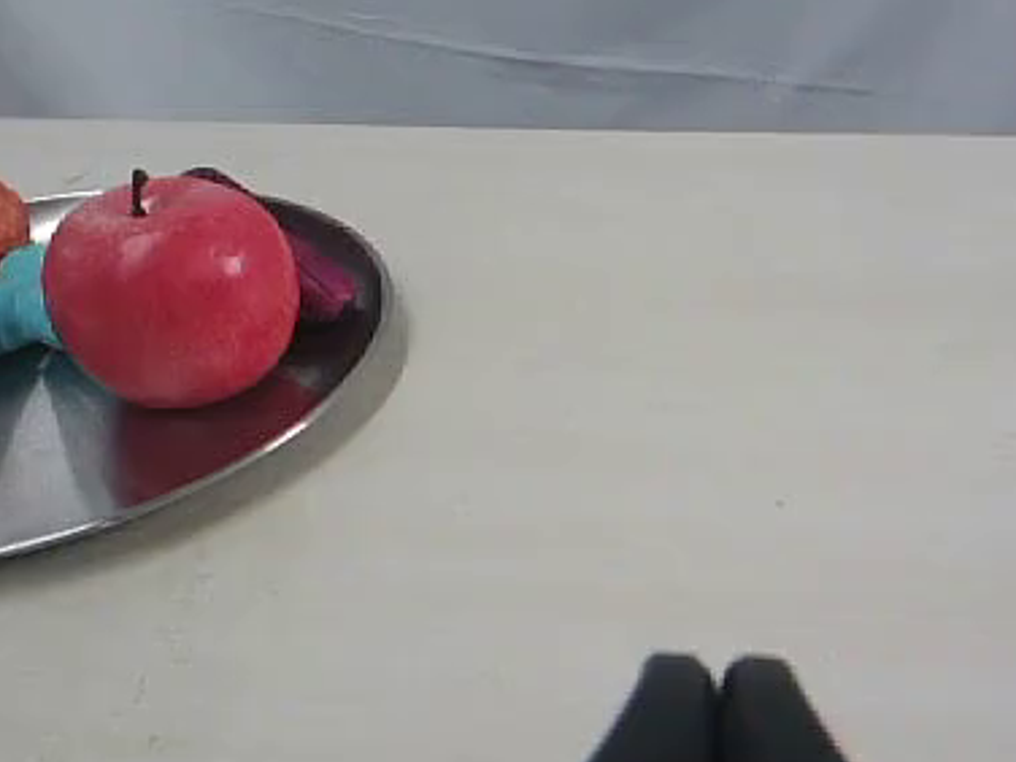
What's the distance from my viewpoint to the apple @ <168, 282>?
1) 180 centimeters
2) 89 centimeters
3) 44 centimeters
Answer: 3
Could you tell me whether the apple @ <168, 282> would fit into a gap 6 centimeters wide?
1) No
2) Yes
Answer: 1
